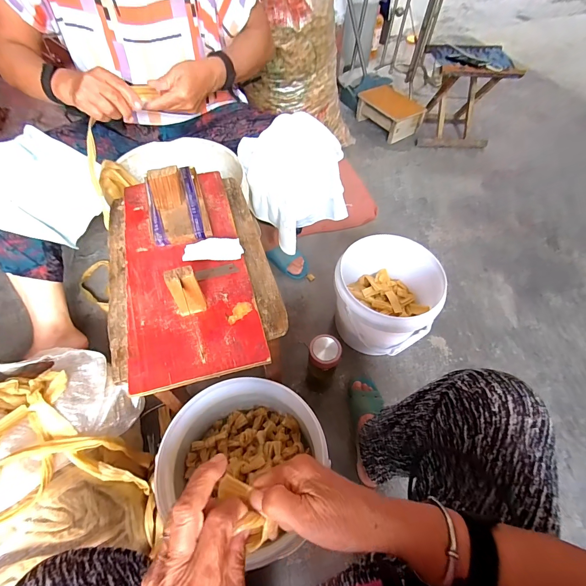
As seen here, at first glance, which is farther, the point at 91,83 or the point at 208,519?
the point at 91,83

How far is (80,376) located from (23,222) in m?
0.395

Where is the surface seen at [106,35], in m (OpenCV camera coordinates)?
(-0.370, -0.511, 0.648)

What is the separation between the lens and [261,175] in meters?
0.736

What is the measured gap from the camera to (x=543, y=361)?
884 millimetres

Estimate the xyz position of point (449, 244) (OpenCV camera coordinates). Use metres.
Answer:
(0.532, -0.165, 1.111)

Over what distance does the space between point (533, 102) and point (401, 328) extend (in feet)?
4.525

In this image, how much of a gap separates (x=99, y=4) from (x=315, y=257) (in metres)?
0.750

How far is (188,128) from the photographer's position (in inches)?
29.72

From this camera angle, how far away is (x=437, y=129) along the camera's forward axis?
1.384 metres

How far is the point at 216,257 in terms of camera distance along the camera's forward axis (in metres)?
0.480

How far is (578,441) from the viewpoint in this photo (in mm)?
783

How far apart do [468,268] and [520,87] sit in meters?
1.076

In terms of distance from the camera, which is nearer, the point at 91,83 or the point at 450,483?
the point at 450,483

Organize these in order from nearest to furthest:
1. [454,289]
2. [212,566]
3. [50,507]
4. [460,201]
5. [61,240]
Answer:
[212,566]
[50,507]
[61,240]
[454,289]
[460,201]

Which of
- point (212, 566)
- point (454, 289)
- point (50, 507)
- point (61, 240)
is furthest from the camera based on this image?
point (454, 289)

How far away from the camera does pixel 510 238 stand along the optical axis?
1.153 meters

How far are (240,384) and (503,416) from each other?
40.0cm

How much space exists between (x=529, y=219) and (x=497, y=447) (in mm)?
1118

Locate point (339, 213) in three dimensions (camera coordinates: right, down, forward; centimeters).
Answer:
(10.4, -17.9, 73.7)

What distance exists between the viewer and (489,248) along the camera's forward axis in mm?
1113

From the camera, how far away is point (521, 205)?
1.191 metres

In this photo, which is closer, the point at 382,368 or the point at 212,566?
the point at 212,566
